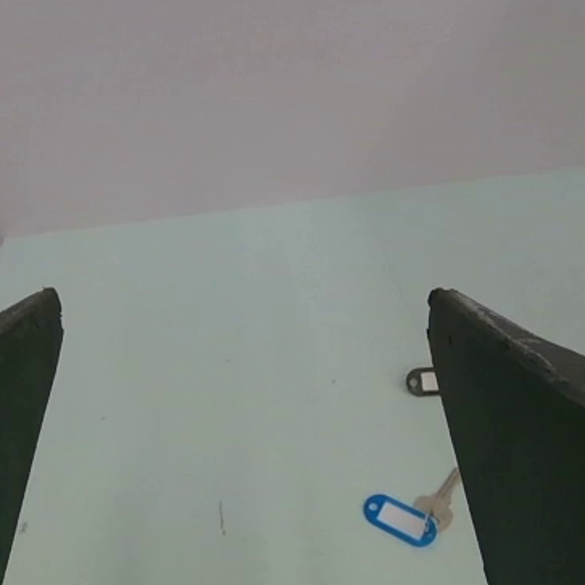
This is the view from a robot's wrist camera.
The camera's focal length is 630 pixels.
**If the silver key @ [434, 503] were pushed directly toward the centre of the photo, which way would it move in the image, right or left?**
left

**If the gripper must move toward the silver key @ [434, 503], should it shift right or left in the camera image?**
right

